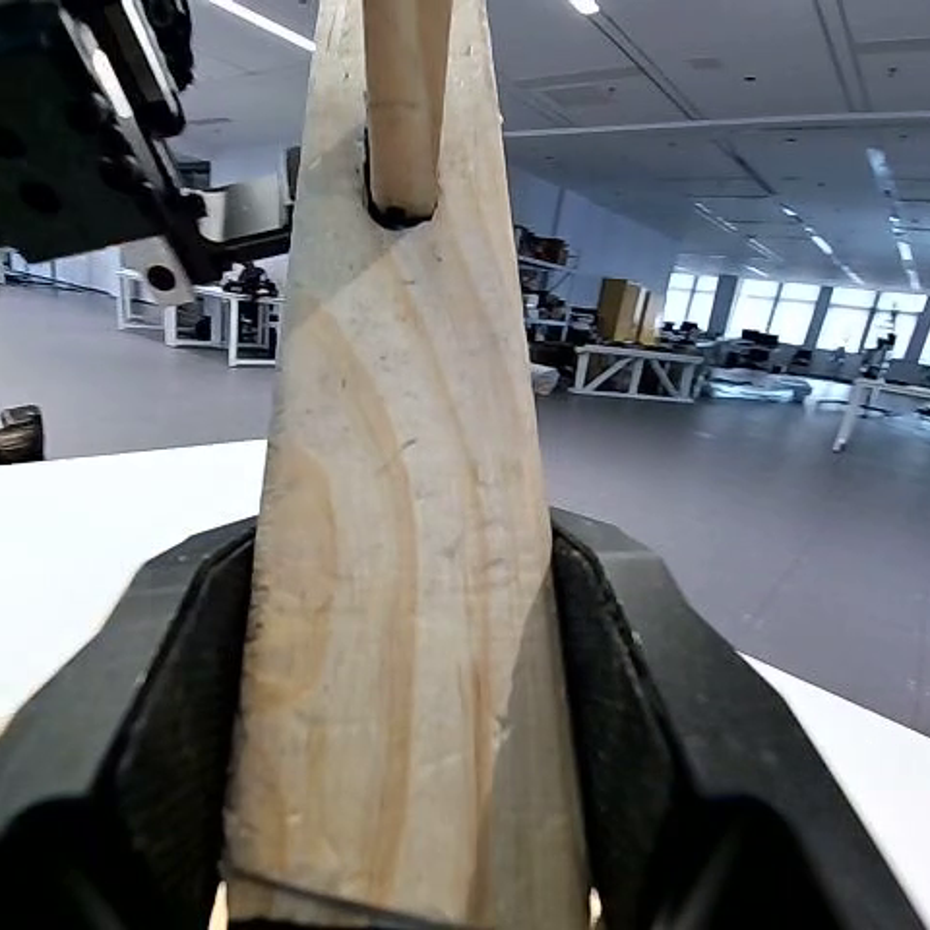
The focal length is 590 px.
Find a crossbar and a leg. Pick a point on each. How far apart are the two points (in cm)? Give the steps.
Crossbar: pixel (403, 95), depth ~ 7.7 cm
Leg: pixel (407, 582), depth ~ 7.5 cm
Offset in the image plane ~ 6.3 cm
Depth offset = 7.7 - 7.5 = 0.2 cm
Total distance = sqrt(offset in the image plane**2 + depth offset**2) = sqrt(6.3**2 + 0.2**2) = 6.3 cm
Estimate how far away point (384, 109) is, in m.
0.08
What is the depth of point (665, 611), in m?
0.06
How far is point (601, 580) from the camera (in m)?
0.07
